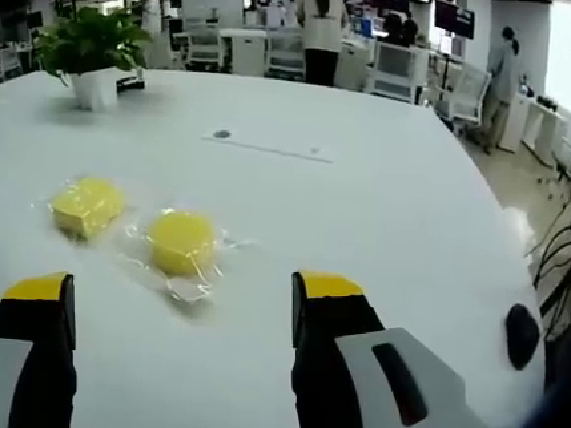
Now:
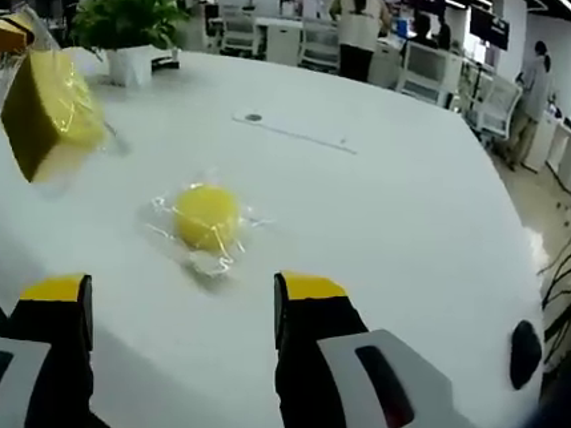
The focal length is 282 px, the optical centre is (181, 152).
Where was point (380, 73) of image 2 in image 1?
[347, 75]
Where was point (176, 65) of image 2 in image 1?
[141, 85]
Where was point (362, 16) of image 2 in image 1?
[326, 19]
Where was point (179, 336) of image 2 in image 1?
[164, 365]
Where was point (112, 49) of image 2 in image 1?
[76, 74]
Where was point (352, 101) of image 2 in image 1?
[320, 108]
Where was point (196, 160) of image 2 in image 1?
[166, 183]
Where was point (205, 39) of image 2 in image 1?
[170, 54]
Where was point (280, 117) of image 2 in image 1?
[249, 132]
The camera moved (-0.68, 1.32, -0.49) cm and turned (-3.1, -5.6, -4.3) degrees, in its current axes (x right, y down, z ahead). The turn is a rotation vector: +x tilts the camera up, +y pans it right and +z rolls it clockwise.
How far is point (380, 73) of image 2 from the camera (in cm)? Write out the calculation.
In image 1: (347, 75)
Lens distortion: too large to triangulate
Estimated depth ~ 233.0 cm
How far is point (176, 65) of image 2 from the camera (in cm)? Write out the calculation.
In image 1: (141, 85)
Lens distortion: small
With the camera's turn undone = (141, 85) rotated by (3.1, 5.6, 4.3) degrees = (174, 67)
Disparity in x = 174 - 176 = -2 px, too small to triangulate
Estimated depth ~ 102.8 cm
